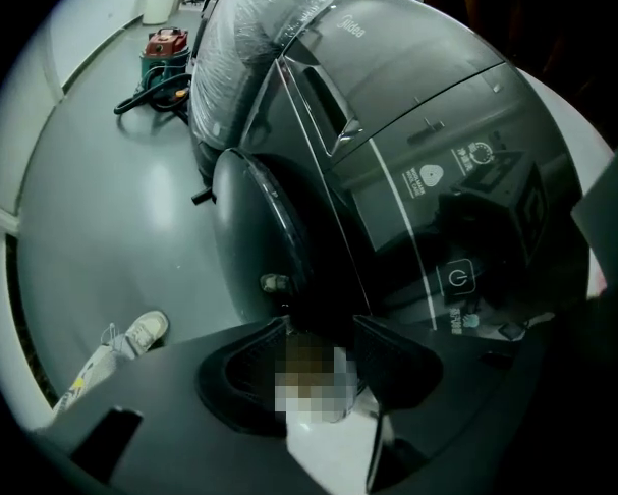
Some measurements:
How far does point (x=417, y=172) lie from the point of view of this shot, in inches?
about 2.4 inches
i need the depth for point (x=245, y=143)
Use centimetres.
about 23.0 centimetres
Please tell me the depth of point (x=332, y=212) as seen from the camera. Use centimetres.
about 11.4 centimetres
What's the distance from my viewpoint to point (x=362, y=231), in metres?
about 0.097 metres
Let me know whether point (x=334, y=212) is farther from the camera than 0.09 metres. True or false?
true
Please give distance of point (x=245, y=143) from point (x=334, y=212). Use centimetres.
about 23.6 centimetres
